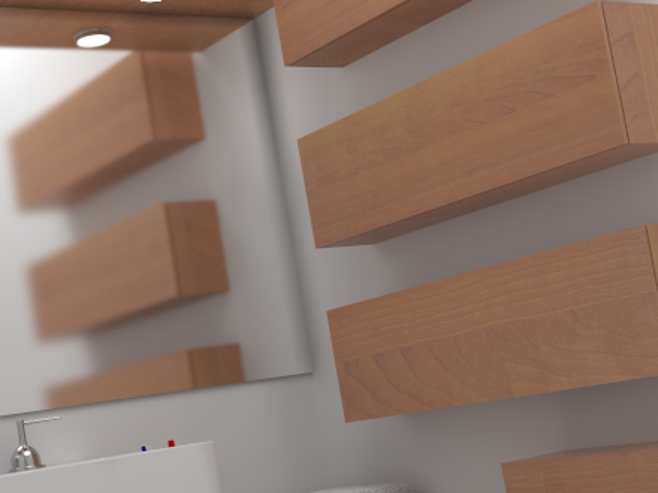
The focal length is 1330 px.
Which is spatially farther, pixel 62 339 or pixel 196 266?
pixel 196 266

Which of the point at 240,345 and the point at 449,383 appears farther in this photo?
the point at 240,345

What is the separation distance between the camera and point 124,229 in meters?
2.95

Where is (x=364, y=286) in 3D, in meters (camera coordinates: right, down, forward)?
(0.08, 0.09, 3.02)

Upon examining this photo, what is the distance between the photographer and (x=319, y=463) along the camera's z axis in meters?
3.15

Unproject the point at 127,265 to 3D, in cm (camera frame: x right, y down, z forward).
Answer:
(-45, 4, 294)

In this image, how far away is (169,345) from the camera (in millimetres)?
2958

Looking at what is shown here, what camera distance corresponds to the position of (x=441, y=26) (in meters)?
2.77

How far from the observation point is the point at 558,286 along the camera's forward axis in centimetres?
234

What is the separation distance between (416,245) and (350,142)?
0.28 metres

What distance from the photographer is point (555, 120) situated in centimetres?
232

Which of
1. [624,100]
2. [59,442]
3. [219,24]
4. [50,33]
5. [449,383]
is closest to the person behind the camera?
[624,100]

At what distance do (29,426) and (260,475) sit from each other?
0.59m

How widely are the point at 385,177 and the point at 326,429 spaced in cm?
75

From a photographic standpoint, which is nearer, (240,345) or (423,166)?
(423,166)

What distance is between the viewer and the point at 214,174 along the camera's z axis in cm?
313

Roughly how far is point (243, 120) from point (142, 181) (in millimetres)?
336

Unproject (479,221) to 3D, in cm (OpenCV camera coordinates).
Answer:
(30, -5, 271)

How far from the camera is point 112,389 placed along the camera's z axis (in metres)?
2.85

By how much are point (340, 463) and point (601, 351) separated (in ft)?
3.32

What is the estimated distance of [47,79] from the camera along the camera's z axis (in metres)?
2.91

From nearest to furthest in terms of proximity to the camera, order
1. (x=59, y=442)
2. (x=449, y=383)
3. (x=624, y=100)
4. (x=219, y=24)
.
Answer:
1. (x=624, y=100)
2. (x=449, y=383)
3. (x=59, y=442)
4. (x=219, y=24)

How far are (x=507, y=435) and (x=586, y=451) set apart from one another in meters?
0.30
